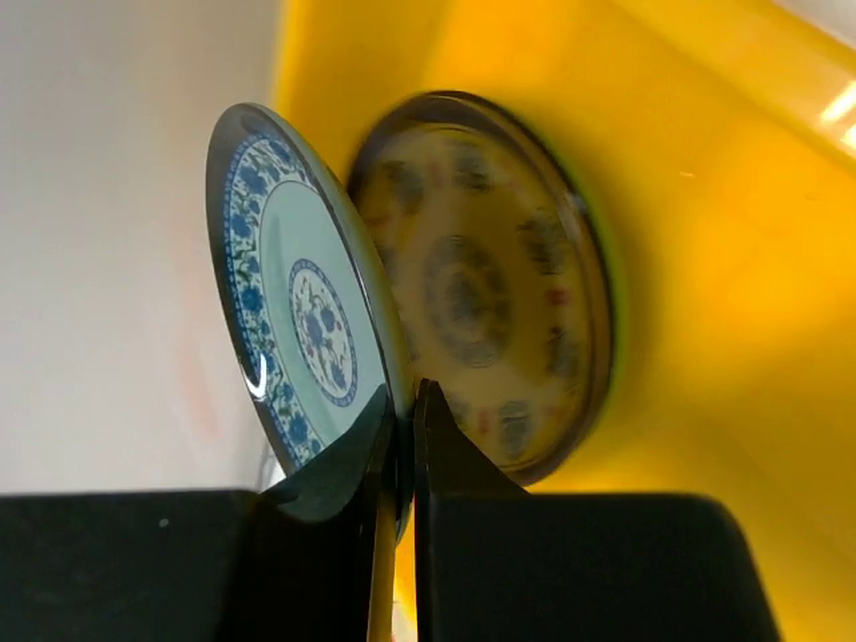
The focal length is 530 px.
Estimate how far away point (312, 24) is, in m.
0.176
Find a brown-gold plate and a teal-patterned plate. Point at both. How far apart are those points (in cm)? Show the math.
Brown-gold plate: at (496, 288), depth ≈ 18.7 cm
Teal-patterned plate: at (297, 309), depth ≈ 19.8 cm
Difference in the image plane ≈ 7.4 cm
Depth difference = 19.8 − 18.7 = 1.1 cm
Distance = √(difference in the image plane² + depth difference²) = √(7.4² + 1.1²) = 7.5 cm
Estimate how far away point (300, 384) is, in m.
0.214
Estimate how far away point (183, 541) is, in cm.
3.2
